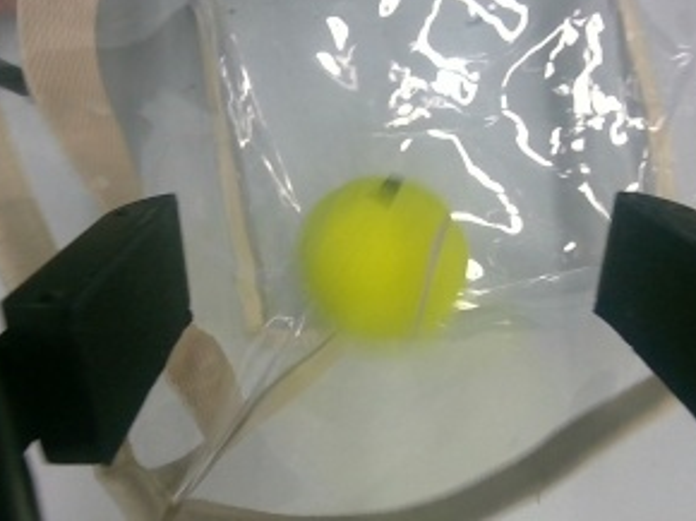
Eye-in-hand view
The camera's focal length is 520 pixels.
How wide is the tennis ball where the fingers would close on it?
9.7 cm.
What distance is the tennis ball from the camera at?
27.7 cm.
